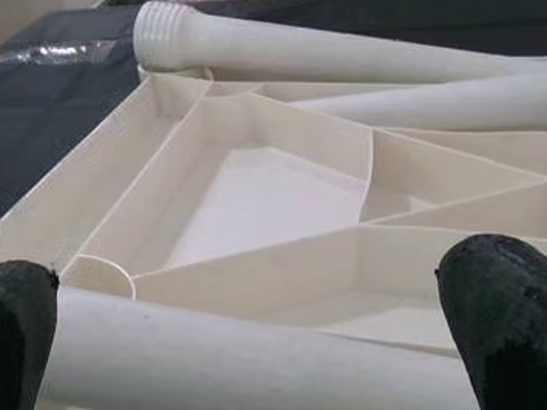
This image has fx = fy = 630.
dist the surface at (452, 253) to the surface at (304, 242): 0.163 meters
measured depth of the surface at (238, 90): 0.438 meters
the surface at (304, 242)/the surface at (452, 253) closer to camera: The surface at (452, 253)
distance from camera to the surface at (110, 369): 0.173 meters
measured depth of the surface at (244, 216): 0.340 meters
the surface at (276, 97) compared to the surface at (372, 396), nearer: The surface at (372, 396)
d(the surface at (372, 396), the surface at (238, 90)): 0.305 meters
